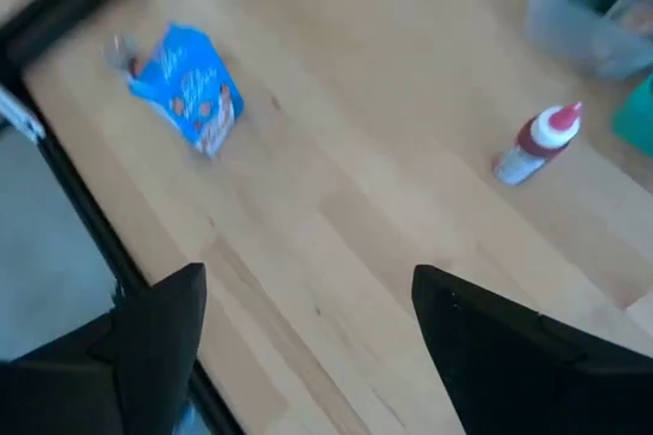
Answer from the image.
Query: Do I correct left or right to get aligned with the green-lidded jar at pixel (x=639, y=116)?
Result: Right.
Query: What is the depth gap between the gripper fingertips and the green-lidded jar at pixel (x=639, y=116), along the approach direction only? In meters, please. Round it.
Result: 0.25 m.
